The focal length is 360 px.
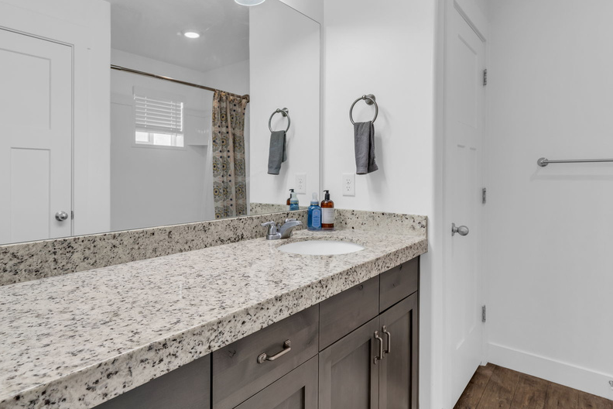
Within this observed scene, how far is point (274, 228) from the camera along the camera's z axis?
1.59 m

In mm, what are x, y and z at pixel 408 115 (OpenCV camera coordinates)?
(465, -417, 1670)

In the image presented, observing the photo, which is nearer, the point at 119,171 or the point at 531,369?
the point at 119,171

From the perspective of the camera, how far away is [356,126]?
1.77 meters

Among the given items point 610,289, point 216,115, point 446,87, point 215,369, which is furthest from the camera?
point 610,289

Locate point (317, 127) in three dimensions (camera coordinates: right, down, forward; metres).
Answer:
(0.06, -0.42, 1.93)

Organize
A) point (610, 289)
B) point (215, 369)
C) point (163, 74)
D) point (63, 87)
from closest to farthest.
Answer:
1. point (215, 369)
2. point (63, 87)
3. point (163, 74)
4. point (610, 289)

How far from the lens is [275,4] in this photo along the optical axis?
1.64 meters

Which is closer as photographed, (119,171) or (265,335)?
(265,335)

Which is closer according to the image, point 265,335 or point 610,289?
point 265,335

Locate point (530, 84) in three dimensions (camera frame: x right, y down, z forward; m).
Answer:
(1.35, -0.74, 2.24)

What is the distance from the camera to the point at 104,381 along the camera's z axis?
0.52 meters

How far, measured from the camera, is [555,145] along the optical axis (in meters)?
2.21

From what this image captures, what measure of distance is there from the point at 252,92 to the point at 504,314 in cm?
208

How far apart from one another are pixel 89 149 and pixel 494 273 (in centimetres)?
241

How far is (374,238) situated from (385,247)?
0.21 metres

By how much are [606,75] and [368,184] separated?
1.47 metres

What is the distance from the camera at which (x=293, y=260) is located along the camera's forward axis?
3.93 ft

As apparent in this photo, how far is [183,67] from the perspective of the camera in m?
1.28

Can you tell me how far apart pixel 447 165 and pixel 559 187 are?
931 millimetres

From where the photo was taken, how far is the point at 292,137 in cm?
182

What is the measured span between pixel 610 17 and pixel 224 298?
250cm

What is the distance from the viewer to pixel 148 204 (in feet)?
3.87
